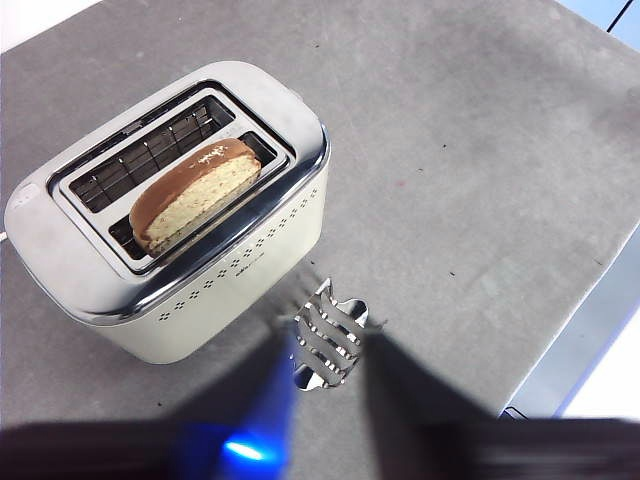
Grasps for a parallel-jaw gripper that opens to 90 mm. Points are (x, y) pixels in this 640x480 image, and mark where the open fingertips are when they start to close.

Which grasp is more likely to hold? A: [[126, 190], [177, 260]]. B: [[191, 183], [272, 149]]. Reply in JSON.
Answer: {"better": "A", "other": "finger_hits_object"}

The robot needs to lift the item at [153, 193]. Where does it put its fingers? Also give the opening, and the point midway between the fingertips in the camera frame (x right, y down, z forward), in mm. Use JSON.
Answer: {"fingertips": [[163, 171], [209, 230]], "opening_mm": 62, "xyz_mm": [-102, -29, 329]}

